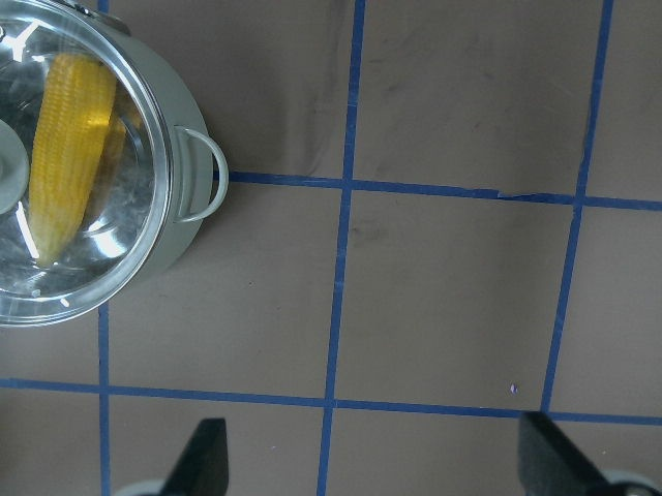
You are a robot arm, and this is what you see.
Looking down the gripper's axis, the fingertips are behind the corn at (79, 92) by 23.0 cm.
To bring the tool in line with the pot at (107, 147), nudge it left.
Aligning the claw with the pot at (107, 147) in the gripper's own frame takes 20.7 cm left and 12.1 cm up.
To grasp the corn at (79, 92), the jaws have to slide left.
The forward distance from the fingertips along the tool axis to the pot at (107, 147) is 26.3 cm.
